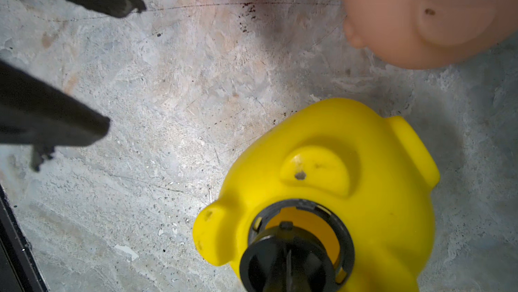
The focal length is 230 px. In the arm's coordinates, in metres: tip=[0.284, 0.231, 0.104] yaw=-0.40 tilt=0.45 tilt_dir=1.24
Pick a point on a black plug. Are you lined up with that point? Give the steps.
Black plug: at (256, 273)
Going straight down, the gripper lands at: (287, 196)
Gap right in the picture ≈ -0.010 m
Gap up in the picture ≈ -0.002 m
Picture right, in the arm's axes = (cos(yaw), sin(yaw)) = (cos(-0.40), sin(-0.40)) = (0.921, -0.389)
Picture up, in the arm's axes = (-sin(yaw), cos(yaw)) = (0.389, 0.921)
Move = gap right × picture right + gap up × picture up = -0.010 × (0.921, -0.389) + (-0.002) × (0.389, 0.921) = (-0.010, 0.002) m
Target = tip + move = (0.284, 0.231) + (-0.010, 0.002) = (0.274, 0.233) m
Distance to move = √((-0.010)² + 0.002²) = 0.010 m
Lined up (within 0.02 m)? 0.010 < 0.02, so yes
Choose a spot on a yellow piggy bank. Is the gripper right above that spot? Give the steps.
Yellow piggy bank: at (383, 216)
Going straight down, the gripper lands at: (287, 196)
Gap right in the picture ≈ 0.042 m
Gap up in the picture ≈ 0.019 m, ignoring height (the point only appears below the landing spot because of the viewpoint)
Picture right, in the arm's axes = (cos(yaw), sin(yaw)) = (cos(-0.40), sin(-0.40)) = (0.921, -0.389)
Picture up, in the arm's axes = (-sin(yaw), cos(yaw)) = (0.389, 0.921)
Move = gap right × picture right + gap up × picture up = 0.042 × (0.921, -0.389) + 0.019 × (0.389, 0.921) = (0.046, 0.001) m
Target = tip + move = (0.284, 0.231) + (0.046, 0.001) = (0.330, 0.232) m
Distance to move = √(0.046² + 0.001²) = 0.046 m
Lined up (within 0.02 m)? 0.046 ≥ 0.02, so no
